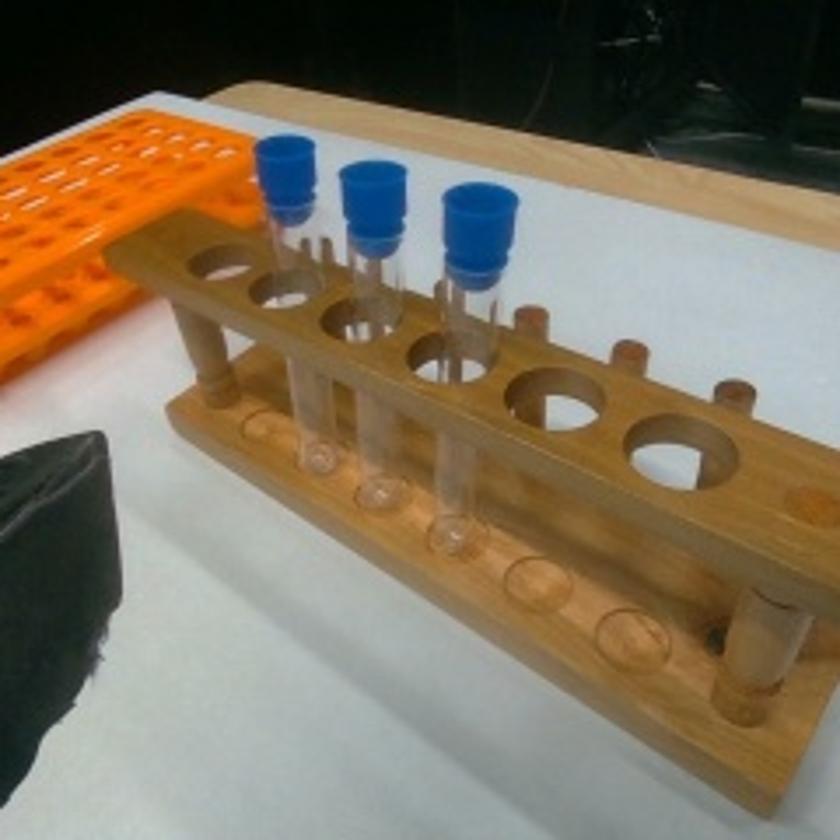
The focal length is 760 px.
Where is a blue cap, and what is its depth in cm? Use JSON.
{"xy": [477, 201], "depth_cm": 16.6}
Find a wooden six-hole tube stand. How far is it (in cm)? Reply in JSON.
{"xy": [659, 589], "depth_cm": 21.3}
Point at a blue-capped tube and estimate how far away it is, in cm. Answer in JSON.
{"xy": [281, 152], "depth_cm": 19.4}
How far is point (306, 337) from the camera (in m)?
0.20
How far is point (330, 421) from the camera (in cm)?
25.2
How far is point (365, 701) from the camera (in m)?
0.21
